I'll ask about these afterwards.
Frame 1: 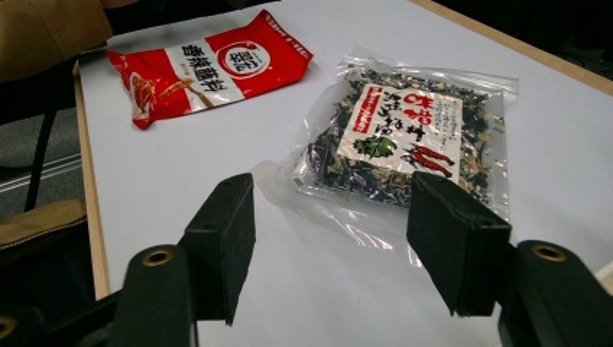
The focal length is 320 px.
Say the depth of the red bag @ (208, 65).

roughly 38.8 cm

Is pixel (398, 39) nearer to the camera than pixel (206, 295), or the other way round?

pixel (206, 295)

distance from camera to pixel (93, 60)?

roughly 41.3 cm

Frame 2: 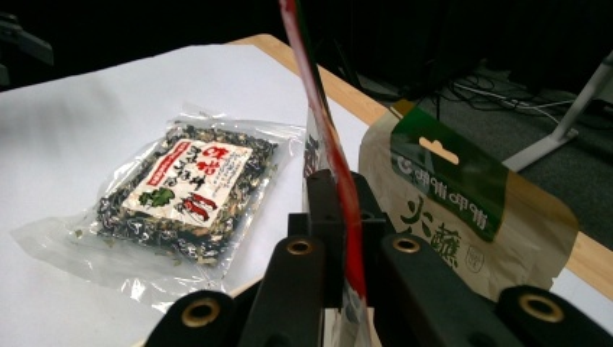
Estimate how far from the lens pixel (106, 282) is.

roughly 27.8 cm

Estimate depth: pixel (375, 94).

roughly 168.3 cm

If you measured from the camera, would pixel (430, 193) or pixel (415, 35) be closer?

pixel (430, 193)

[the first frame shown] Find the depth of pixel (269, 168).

roughly 27.6 cm

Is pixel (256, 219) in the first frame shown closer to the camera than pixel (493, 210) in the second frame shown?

no

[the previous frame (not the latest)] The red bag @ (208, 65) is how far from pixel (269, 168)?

roughly 19.2 cm

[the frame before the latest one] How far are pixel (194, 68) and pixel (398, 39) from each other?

roughly 27.4 cm

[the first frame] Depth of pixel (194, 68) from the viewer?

roughly 37.9 cm

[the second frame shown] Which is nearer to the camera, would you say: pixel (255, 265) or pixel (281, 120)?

pixel (255, 265)

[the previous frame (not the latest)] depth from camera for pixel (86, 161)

roughly 30.3 cm

